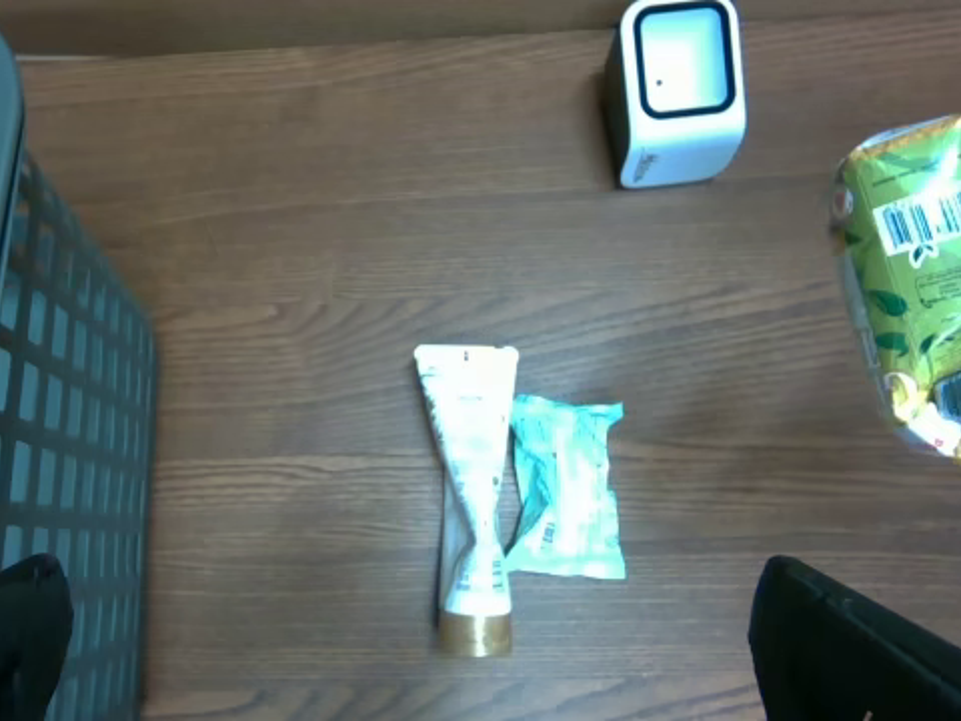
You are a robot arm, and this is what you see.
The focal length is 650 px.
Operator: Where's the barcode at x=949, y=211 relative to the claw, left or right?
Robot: Right
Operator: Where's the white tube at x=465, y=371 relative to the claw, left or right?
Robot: Right
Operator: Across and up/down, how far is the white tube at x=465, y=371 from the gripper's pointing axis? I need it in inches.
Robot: Right 1.9 in; down 5.6 in
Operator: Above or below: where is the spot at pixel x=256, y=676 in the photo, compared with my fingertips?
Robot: Below
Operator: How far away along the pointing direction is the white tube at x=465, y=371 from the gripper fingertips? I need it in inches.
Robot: 13.8 in
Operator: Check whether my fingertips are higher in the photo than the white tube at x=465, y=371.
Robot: No
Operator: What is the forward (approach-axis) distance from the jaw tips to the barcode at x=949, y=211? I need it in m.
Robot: 0.182 m
